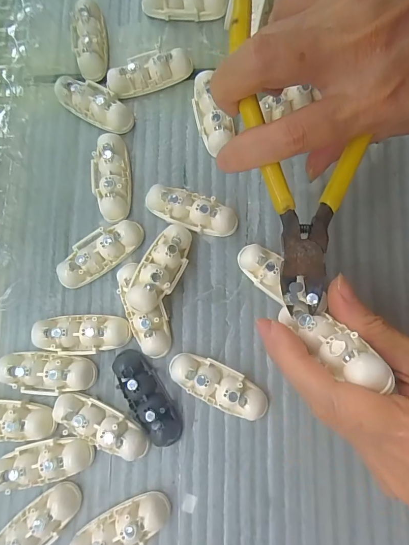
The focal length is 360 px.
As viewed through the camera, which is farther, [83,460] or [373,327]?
[83,460]

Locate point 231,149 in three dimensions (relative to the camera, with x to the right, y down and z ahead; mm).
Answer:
(13, -58, 167)

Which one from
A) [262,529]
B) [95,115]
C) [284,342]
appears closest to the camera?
[284,342]

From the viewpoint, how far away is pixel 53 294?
0.802 ft

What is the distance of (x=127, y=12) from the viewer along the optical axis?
28.0cm

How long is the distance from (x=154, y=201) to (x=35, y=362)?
0.13 m

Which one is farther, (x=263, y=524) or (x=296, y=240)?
(x=263, y=524)

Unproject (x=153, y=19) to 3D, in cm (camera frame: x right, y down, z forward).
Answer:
(-3.9, -19.5, 27.6)

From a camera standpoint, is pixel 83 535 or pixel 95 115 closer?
pixel 83 535

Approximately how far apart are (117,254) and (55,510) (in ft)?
0.51

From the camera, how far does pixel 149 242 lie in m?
0.25

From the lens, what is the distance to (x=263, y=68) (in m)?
0.14

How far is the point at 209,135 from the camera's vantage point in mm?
247

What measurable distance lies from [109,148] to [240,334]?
154 millimetres

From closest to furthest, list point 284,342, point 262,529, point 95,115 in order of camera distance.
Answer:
point 284,342 < point 262,529 < point 95,115

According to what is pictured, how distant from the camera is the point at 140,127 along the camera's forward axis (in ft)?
0.86

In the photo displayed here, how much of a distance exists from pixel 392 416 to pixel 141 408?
0.14 m

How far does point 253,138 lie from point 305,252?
59 millimetres

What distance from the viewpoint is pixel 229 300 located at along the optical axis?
234 millimetres

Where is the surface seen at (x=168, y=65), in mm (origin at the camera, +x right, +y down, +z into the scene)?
(-26, -149, 257)

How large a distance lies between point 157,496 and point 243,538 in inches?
2.19

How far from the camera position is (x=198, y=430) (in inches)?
8.63

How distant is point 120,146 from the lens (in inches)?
9.91
